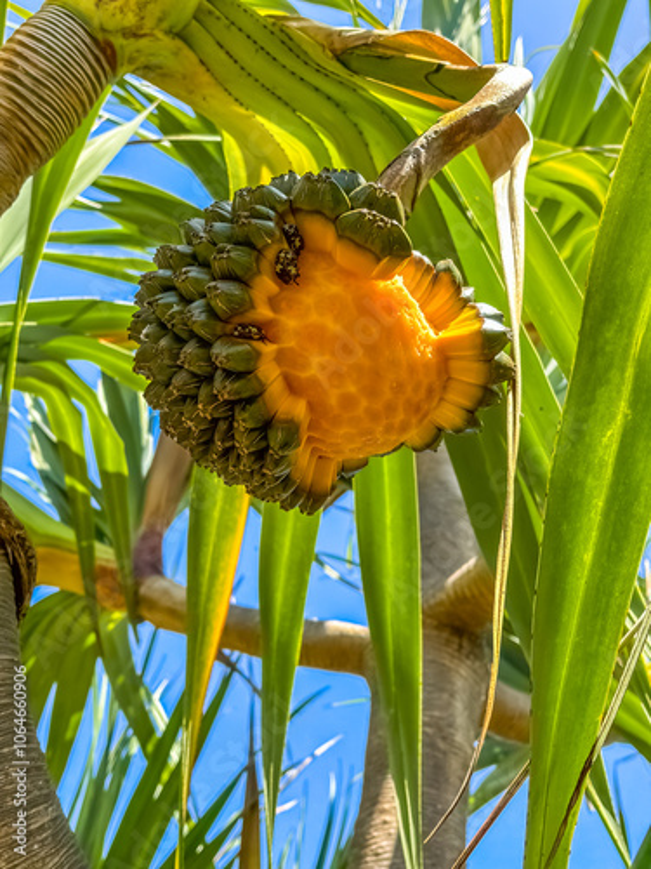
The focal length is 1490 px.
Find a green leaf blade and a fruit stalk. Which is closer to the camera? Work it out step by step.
Green leaf blade: at (207, 597), depth ≈ 96.9 cm
Fruit stalk: at (455, 134), depth ≈ 68.9 cm
Compare the depths: 68.9 < 96.9
Closer to the camera: fruit stalk
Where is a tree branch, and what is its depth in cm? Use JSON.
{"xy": [316, 635], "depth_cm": 151.3}
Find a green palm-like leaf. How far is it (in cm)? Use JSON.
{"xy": [280, 630], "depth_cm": 106.2}
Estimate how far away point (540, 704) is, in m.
0.670
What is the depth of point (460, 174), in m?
0.980
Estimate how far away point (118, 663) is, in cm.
163.7
